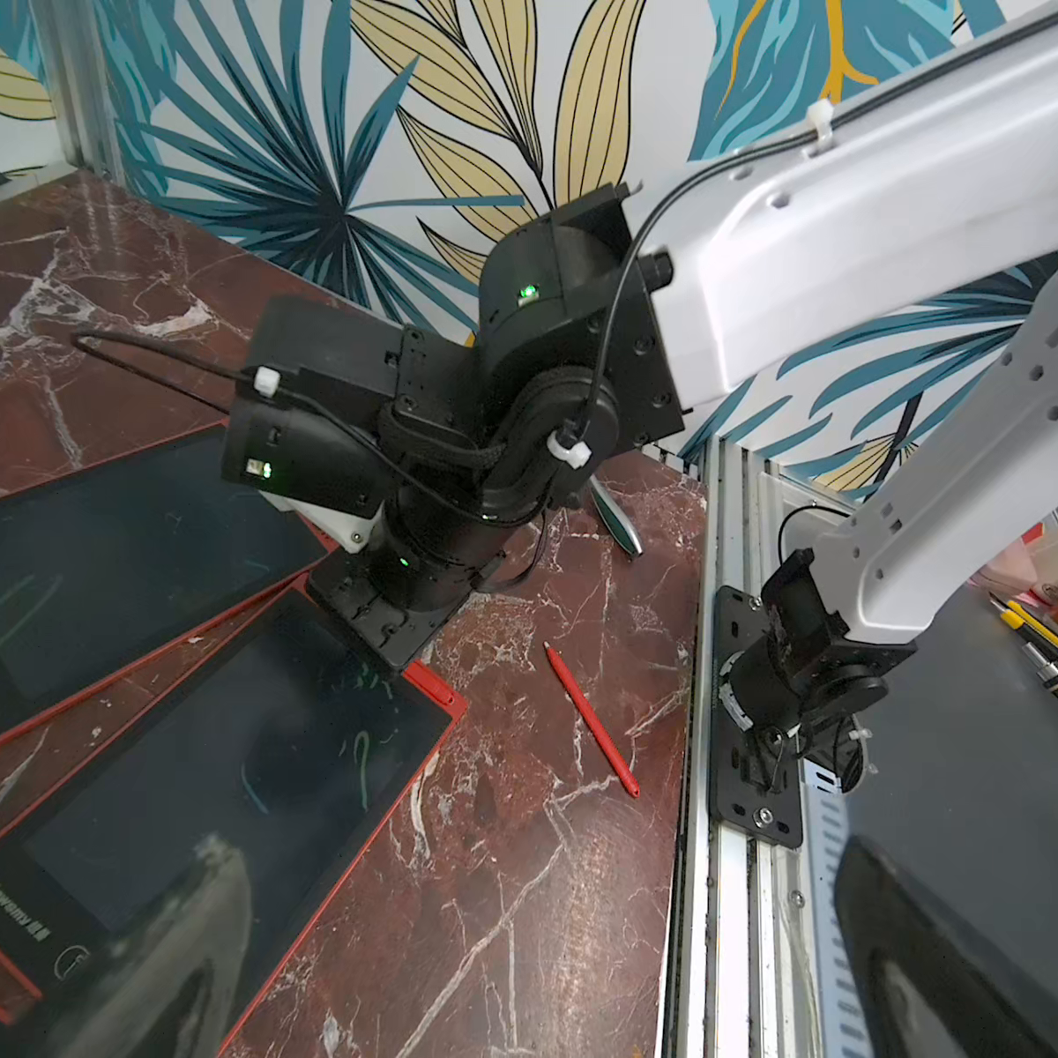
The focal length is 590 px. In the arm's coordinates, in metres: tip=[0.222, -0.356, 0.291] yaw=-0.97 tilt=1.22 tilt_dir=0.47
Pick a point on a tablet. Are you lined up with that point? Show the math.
Tablet: pixel (33, 592)
Going straight down, the gripper lands at: (350, 1013)
Error right in the image: about -0.220 m
Error up in the image: about 0.180 m
Image right, in the arm's axes = (cos(yaw), sin(yaw)) = (cos(-0.97), sin(-0.97)) = (0.565, -0.825)
Image up, in the arm's axes = (-sin(yaw), cos(yaw)) = (0.825, 0.565)
Move = error right * image right + error up * image up = -0.220 * (0.565, -0.825) + 0.180 * (0.825, 0.565) = (0.024, 0.283) m
New position = tip + move = (0.222, -0.356) + (0.024, 0.283) = (0.246, -0.073) m
Length of the move = sqrt(0.024^2 + 0.283^2) = 0.284 m
Lined up (within 0.02 m)? 0.284 >= 0.02, so no
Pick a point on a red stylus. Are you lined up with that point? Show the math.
Red stylus: pixel (604, 740)
Going straight down, the gripper lands at: (350, 1013)
Error right in the image: about 0.146 m
Error up in the image: about 0.147 m
Image right, in the arm's axes = (cos(yaw), sin(yaw)) = (cos(-0.97), sin(-0.97)) = (0.565, -0.825)
Image up, in the arm's axes = (-sin(yaw), cos(yaw)) = (0.825, 0.565)
Move = error right * image right + error up * image up = 0.146 * (0.565, -0.825) + 0.147 * (0.825, 0.565) = (0.204, -0.037) m
New position = tip + move = (0.222, -0.356) + (0.204, -0.037) = (0.426, -0.393) m
Length of the move = sqrt(0.204^2 + (-0.037)^2) = 0.207 m
Lined up (within 0.02 m)? 0.207 >= 0.02, so no
